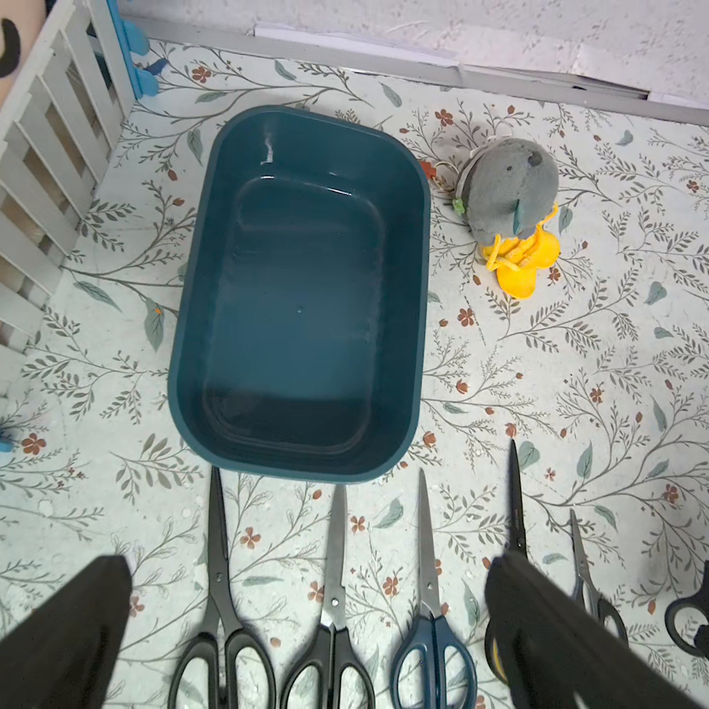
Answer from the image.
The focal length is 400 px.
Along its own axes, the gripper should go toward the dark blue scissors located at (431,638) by 3.1 inches right and 8.8 inches down.
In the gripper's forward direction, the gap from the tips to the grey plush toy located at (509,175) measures 10.7 inches.
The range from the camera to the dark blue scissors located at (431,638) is 11.5 inches.
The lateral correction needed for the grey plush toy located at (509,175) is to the right.
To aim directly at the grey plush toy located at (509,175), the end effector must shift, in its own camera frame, up.
